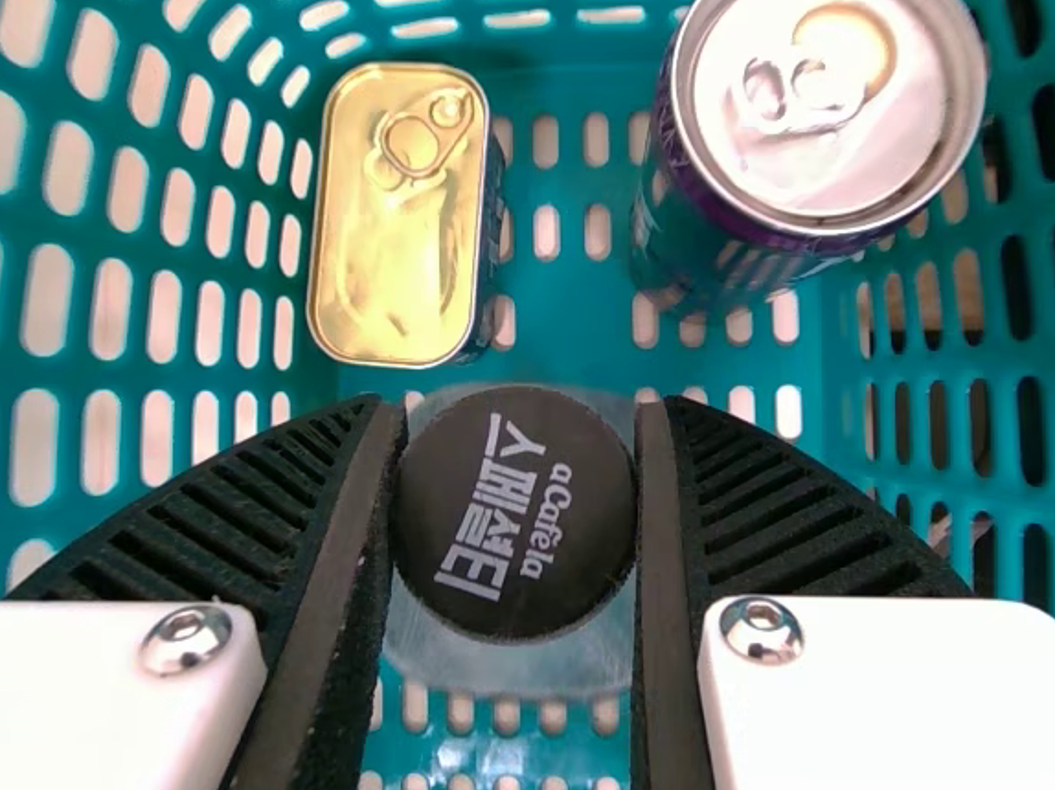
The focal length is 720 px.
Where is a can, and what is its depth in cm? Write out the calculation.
Pixel: (410, 164)
Edge pixels: (396, 365), (422, 65)
Size in pixels = sqrt((422 - 396)^2 + (365 - 65)^2) = 301 px
Actual size: about 10.2 cm
Distance from the camera = focal length * actual size / size in pixels = 720 * 10.2 / 301 = 24.4 cm
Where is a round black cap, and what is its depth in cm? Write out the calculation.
Pixel: (517, 495)
Edge pixels: (513, 386), (513, 638)
Size in pixels = 638 - 386 = 252 px
Actual size: about 3.7 cm
Distance from the camera = focal length * actual size / size in pixels = 720 * 3.7 / 252 = 10.6 cm
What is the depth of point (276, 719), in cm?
6.5
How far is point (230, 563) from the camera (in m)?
0.085
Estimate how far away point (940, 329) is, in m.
0.204
